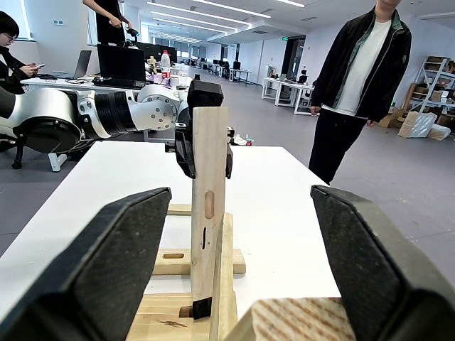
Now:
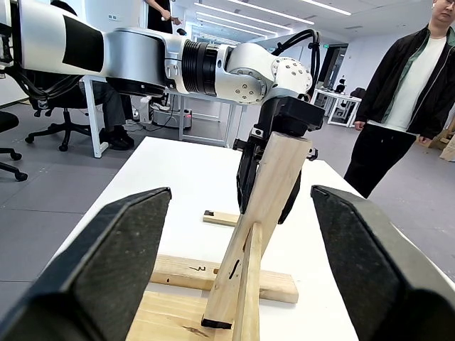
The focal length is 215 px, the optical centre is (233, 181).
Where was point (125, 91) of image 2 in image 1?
moved
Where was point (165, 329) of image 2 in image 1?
hidden
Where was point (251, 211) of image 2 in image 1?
moved
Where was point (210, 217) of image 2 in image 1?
hidden
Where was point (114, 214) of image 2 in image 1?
on the gripper
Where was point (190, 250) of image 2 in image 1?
hidden
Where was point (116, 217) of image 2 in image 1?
on the gripper
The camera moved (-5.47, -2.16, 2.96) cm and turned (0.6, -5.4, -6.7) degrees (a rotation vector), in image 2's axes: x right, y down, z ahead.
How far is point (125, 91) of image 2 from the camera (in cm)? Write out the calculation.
In image 1: it moved, so can't triangulate
Depth by eye ≈ 26.3 cm
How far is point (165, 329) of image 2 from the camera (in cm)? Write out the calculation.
In image 1: hidden, so can't triangulate
Depth by eye ≈ 24.5 cm
